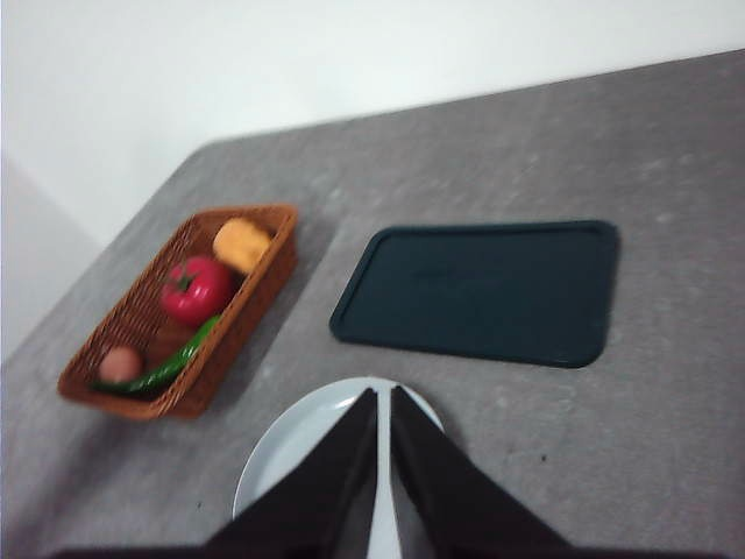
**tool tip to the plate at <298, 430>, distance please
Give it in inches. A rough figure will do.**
Around 15 in, I'd say.

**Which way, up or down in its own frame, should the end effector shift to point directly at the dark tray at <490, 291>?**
Move down.

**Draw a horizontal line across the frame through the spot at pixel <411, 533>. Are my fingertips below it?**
No.

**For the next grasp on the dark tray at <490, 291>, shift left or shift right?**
The answer is right.

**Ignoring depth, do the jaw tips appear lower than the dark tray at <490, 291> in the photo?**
Yes.

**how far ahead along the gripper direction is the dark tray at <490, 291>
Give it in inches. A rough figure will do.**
That'd be 14 in.

